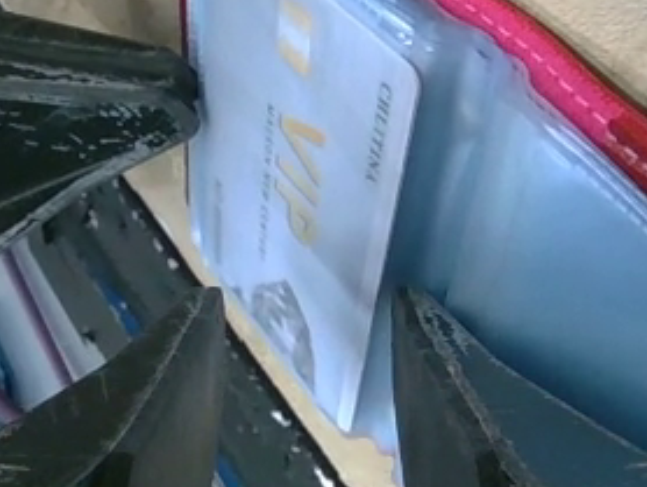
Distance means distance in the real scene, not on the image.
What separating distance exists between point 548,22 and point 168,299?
0.626 feet

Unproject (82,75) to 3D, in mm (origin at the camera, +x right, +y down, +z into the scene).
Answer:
(-44, -30, 163)

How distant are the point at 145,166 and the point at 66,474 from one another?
19.4 centimetres

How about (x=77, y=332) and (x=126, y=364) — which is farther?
(x=77, y=332)

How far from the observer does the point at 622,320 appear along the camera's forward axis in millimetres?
110

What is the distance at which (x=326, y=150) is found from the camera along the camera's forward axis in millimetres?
140

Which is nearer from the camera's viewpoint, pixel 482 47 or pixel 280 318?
pixel 482 47

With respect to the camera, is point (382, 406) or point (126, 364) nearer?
point (126, 364)

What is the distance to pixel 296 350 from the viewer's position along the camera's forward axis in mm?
179

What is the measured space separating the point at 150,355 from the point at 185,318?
0.050 ft

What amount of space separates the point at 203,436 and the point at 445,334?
35mm

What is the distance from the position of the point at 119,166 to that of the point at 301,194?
0.150 feet

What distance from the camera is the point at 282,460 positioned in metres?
0.243

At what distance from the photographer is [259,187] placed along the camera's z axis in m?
0.165

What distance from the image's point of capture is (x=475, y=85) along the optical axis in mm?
115

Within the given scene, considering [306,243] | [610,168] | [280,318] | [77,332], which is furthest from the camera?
[77,332]

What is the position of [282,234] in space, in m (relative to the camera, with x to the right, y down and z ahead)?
(-0.007, -0.002, 0.164)

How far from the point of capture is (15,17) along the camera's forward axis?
16.8 centimetres

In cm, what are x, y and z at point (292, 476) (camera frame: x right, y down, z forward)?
(-0.8, 6.1, 24.3)

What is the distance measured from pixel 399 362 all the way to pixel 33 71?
83 mm

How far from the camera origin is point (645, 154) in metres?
0.100

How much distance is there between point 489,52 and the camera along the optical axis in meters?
0.113

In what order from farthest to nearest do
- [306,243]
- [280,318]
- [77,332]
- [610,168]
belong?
[77,332]
[280,318]
[306,243]
[610,168]
